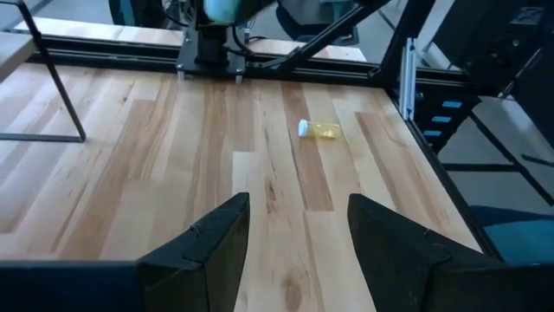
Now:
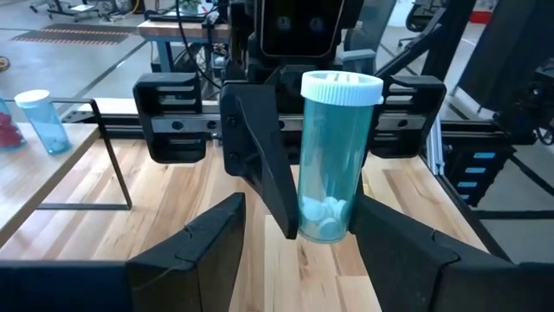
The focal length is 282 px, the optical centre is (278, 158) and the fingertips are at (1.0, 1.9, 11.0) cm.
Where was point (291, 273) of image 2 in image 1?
[258, 207]
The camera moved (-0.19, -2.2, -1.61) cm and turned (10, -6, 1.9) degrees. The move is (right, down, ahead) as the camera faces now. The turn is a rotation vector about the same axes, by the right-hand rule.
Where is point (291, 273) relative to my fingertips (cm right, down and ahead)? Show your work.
Same point in image 1: (258, 207)
Lens distortion: small
Corrected for the turn = (258, 207) rotated by (-10, 6, -1.9) degrees = (290, 260)
Shift in y = 260 - 273 = -13 px
Pixels from centre = 260 - 158 = 102 px
Depth = (focal length × move down - pixels from centre × move ahead) / shift = (282 × (-2.2) - 102 × (-1.61)) / (-13) = (-620.4 - (-164.22)) / (-13) = -456.18 / (-13) = 35.1 cm
Right of the camera = (x - centre x) × depth / focal length = (291 - 278) × 35.1 / 282 = 1.6 cm
Down from the camera = (y - centre y) × depth / focal length = (273 - 158) × 35.1 / 282 = 14.3 cm
From the fingertips = (right, down, depth) - fingertips = (1.6, 14.3, 35.1) - (1.0, 1.9, 11.0) = (0.6, 12.4, 24.1) cm
Between the fingers? no
